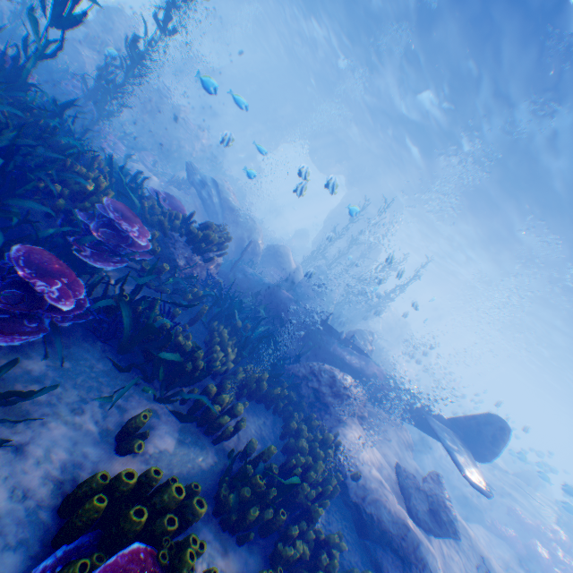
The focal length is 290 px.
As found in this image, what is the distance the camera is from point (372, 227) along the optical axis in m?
28.7

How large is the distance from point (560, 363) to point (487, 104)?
1278 inches

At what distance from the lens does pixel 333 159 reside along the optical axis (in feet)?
104

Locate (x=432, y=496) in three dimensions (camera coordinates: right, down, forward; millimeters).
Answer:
(3375, 4841, 6605)

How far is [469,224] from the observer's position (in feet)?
74.3

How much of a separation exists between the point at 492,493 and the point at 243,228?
21469mm

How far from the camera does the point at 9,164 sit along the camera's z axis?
14.3 feet

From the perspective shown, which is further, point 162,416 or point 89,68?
point 89,68

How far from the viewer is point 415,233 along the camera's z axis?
35.9 m

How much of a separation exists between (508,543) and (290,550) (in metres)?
17.7

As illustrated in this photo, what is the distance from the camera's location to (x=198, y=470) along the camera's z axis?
13.1 feet

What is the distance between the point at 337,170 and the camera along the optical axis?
109 ft

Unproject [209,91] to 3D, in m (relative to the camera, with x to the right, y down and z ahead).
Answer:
(-2.34, -5.96, 8.77)

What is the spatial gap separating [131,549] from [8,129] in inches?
218

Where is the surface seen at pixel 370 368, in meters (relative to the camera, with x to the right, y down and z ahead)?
(2.82, 2.76, 9.66)

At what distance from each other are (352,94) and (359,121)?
2.87 meters

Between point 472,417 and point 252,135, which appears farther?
point 252,135

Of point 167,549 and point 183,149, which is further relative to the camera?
point 183,149

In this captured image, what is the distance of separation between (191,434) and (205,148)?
769 inches

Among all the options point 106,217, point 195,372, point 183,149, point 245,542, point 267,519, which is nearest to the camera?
point 245,542

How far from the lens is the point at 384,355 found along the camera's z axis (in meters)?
20.8

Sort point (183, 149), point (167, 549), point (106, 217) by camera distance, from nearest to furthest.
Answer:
point (167, 549) → point (106, 217) → point (183, 149)

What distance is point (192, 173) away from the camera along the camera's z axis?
42.8 feet
